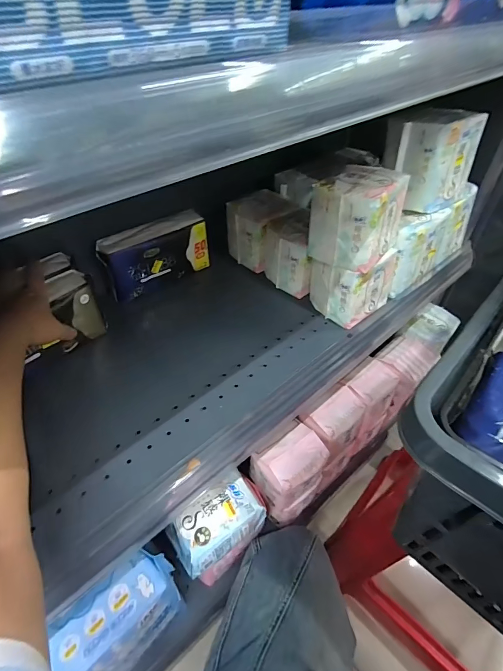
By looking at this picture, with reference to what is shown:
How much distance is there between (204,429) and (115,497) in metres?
0.112

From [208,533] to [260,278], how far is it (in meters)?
0.403

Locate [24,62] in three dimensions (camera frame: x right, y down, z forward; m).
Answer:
(-0.078, -0.094, 0.121)

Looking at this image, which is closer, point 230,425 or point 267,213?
point 230,425

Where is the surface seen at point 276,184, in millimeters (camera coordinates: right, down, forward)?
(45, -274, 638)

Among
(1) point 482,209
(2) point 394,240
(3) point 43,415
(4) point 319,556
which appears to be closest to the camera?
(3) point 43,415

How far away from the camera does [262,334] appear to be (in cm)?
52.3

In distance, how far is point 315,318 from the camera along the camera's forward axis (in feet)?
1.779

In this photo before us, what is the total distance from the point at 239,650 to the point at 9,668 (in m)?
0.389

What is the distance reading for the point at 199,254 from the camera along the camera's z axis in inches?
23.44

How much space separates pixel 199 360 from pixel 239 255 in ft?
0.747

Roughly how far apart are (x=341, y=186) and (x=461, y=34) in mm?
166

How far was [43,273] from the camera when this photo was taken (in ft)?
1.461

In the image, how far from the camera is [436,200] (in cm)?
51.5

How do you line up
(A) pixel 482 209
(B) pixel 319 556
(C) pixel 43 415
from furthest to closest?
(A) pixel 482 209 > (B) pixel 319 556 > (C) pixel 43 415

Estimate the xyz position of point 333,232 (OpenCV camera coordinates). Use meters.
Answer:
(0.103, -0.129, 0.442)

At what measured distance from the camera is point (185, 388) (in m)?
0.452

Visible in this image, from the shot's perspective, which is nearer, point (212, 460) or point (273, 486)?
point (212, 460)

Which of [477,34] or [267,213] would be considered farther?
[267,213]

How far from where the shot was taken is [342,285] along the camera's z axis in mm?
483

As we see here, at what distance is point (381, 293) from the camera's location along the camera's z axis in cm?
53.4

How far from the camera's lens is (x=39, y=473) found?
0.366 m

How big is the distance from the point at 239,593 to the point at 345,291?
1.509 ft
